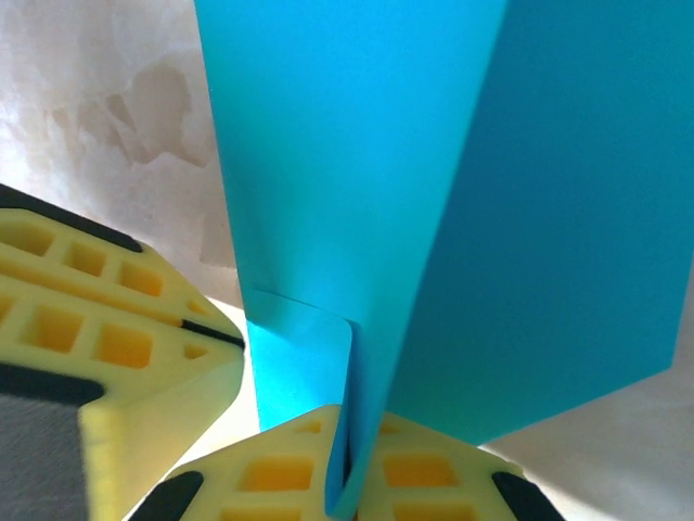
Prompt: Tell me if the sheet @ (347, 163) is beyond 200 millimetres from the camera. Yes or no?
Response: no

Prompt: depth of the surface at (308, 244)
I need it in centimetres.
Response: about 10.1 centimetres

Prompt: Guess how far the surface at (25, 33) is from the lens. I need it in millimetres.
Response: about 148 millimetres

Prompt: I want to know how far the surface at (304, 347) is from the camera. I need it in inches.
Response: about 4.4 inches

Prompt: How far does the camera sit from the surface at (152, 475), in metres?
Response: about 0.084 metres

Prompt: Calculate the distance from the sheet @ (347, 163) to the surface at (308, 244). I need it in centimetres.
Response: about 2.3 centimetres

